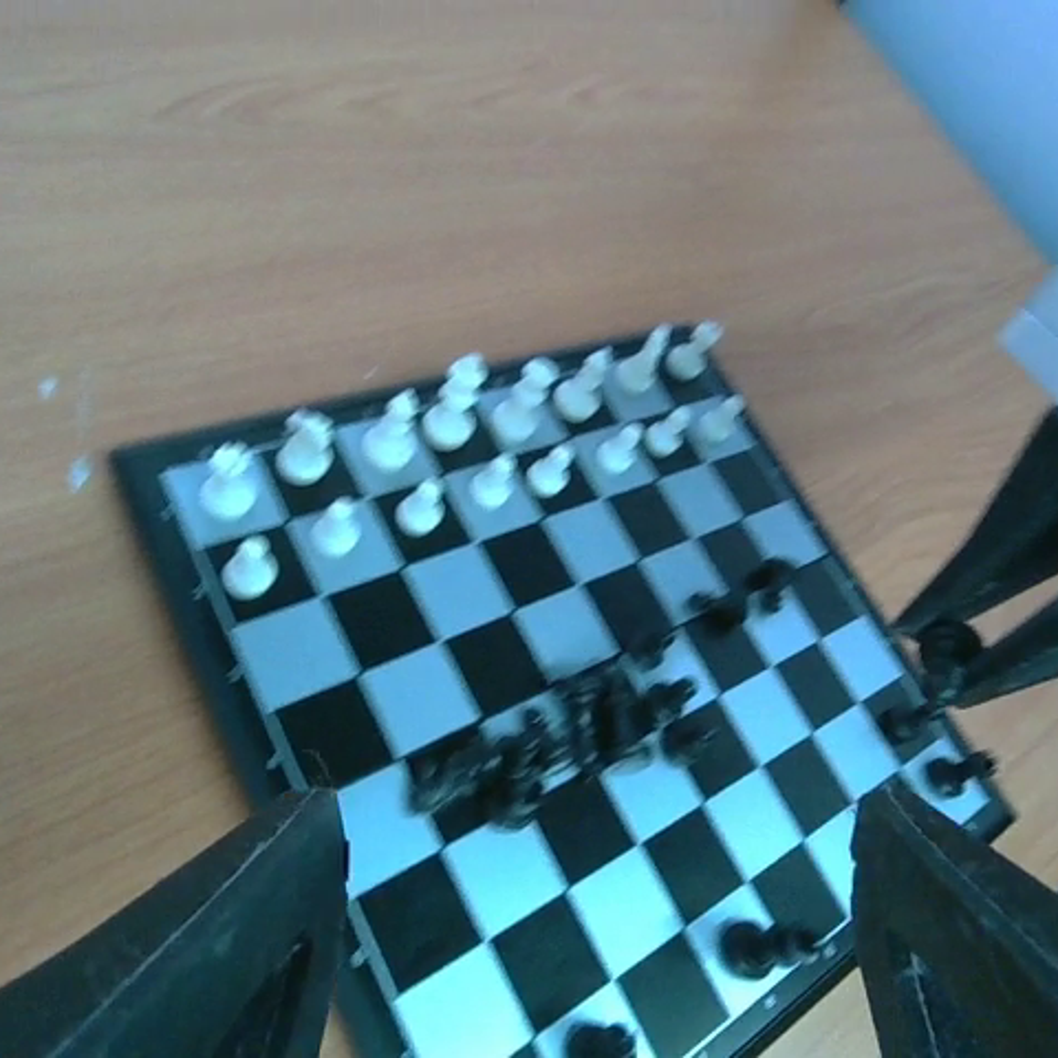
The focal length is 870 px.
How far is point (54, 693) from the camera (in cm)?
27.0
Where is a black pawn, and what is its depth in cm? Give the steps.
Pixel: (946, 772)
Endpoints: (928, 780), (993, 770)
Span in the image = sqrt((993 - 928)**2 + (780 - 770)**2) = 66 px
True span ~ 2.8 cm
Depth = focal length * true span / span in the image = 870 * 2.8 / 66 = 36.9 cm
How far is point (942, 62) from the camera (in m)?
0.762
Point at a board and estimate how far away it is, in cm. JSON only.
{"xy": [497, 937], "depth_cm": 27.1}
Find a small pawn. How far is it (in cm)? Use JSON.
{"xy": [422, 508], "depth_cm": 32.4}
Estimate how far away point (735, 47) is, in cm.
64.4
